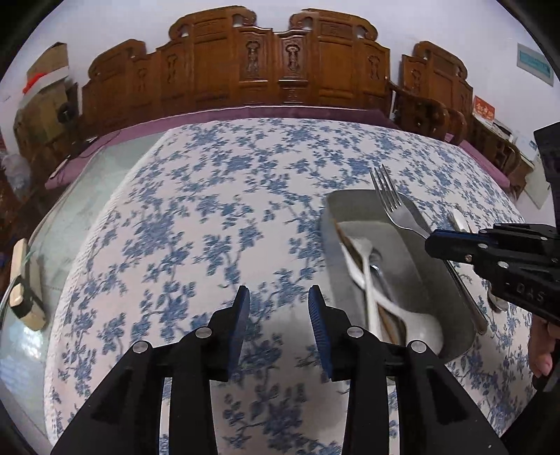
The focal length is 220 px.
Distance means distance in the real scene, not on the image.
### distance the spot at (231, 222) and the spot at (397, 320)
23.1 centimetres.

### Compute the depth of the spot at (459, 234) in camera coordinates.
12.1 centimetres.

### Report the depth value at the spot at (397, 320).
18.0 centimetres.

